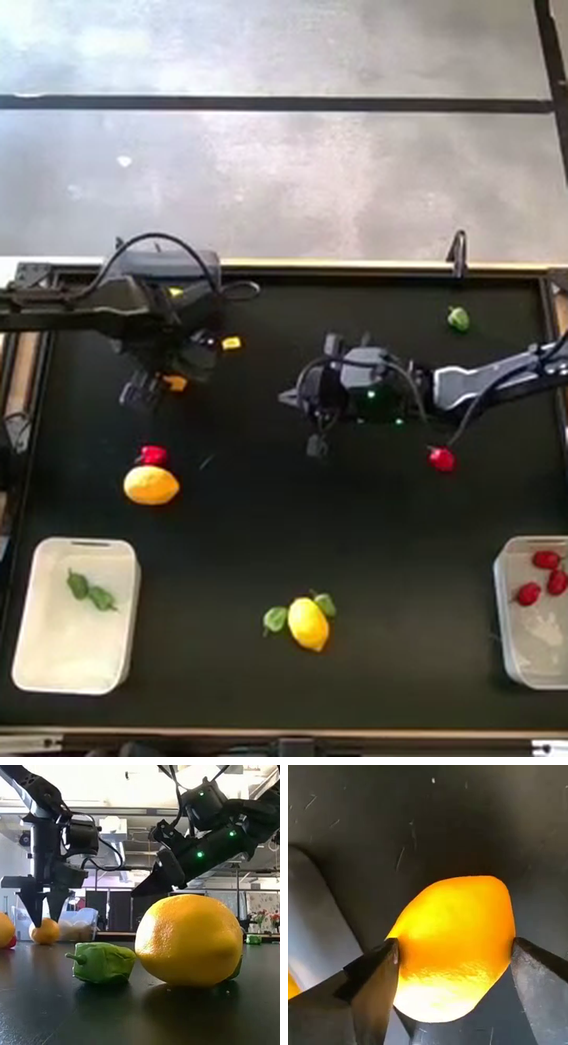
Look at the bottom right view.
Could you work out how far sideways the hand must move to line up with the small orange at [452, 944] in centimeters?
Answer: left 0.3 cm
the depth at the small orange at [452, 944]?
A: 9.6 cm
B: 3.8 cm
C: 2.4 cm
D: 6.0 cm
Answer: A
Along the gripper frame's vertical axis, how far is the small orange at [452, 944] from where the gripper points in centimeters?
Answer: up 0.9 cm
